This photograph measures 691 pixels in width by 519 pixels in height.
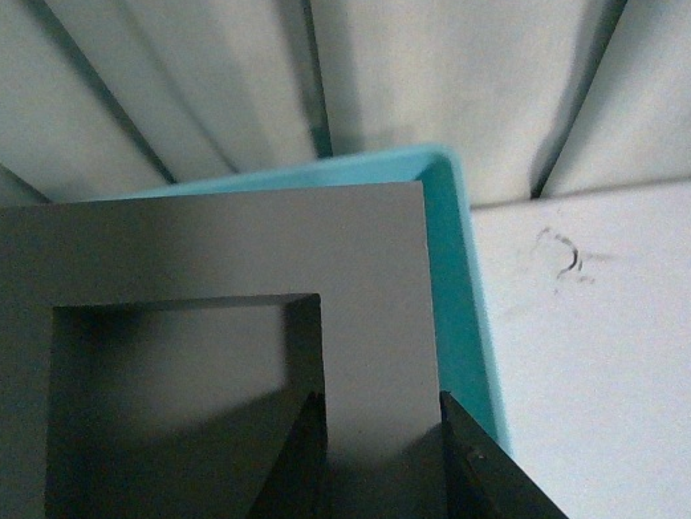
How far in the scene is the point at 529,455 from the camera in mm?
262

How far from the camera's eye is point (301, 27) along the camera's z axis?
204 millimetres

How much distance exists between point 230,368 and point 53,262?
0.038m

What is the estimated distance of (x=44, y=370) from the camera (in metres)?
0.087

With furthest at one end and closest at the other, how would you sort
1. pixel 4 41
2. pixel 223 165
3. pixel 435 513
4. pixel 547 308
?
1. pixel 547 308
2. pixel 223 165
3. pixel 4 41
4. pixel 435 513

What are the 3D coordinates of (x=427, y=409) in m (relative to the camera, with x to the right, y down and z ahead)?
(0.013, 0.025, 0.087)

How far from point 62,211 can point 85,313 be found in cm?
2.0

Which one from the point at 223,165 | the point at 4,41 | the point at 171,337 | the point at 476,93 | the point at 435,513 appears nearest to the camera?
the point at 435,513

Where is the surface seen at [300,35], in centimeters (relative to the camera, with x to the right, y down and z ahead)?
(-1.8, -8.6, 20.7)

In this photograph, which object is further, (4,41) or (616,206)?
(616,206)

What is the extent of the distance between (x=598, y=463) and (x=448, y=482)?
8.22 inches

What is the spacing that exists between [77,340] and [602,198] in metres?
0.306

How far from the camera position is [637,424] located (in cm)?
26.1

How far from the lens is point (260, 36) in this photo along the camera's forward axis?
0.635 ft

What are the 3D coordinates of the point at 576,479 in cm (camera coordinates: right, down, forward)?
(11.1, 10.6, 25.4)

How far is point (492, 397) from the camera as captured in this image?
17.8cm

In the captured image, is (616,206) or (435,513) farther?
(616,206)

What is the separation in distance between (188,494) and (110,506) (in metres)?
0.016

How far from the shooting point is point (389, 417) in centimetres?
8.6

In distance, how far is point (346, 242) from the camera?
0.305 feet

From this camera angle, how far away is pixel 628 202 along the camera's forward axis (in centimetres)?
31.8

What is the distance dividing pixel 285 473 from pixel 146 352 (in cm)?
4.5

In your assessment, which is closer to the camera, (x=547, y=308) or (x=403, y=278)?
(x=403, y=278)
